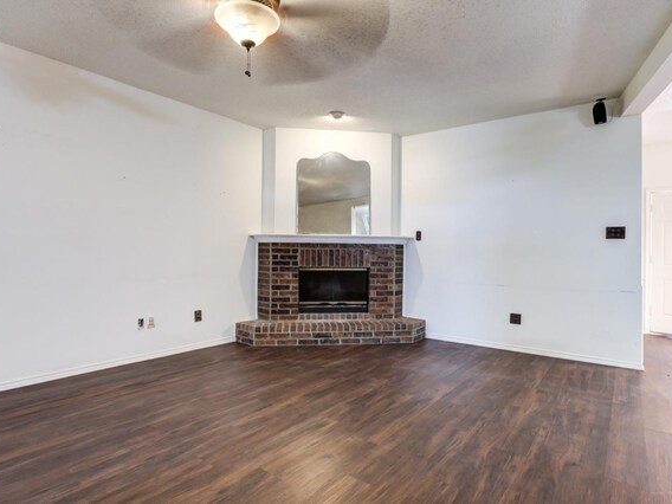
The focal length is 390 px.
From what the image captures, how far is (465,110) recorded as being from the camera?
12.7 ft

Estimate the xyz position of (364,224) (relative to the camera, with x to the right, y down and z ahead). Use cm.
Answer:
(35, -34, 467)

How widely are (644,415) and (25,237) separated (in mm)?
4477

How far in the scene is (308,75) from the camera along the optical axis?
124 inches

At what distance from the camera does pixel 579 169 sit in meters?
3.70

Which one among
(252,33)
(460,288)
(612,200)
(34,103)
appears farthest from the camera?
(460,288)

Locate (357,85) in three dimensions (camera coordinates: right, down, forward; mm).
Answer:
(192, -1441, 3337)

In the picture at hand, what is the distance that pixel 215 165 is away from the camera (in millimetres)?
4205

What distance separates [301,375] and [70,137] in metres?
2.68

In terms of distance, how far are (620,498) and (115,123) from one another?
13.8 ft

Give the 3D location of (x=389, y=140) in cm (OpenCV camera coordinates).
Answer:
(66, -136, 468)

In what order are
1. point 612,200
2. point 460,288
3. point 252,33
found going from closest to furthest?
point 252,33 → point 612,200 → point 460,288

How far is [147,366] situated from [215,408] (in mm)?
1239

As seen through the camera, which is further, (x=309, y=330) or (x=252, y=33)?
(x=309, y=330)

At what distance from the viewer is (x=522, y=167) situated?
4018 millimetres

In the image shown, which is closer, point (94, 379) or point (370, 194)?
point (94, 379)

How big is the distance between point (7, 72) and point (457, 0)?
314 cm

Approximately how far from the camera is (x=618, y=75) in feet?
9.90

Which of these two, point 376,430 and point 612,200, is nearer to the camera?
point 376,430

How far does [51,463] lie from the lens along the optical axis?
190cm

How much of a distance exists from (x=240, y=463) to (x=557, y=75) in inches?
139

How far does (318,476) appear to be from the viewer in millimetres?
1782

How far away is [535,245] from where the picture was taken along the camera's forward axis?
12.9ft
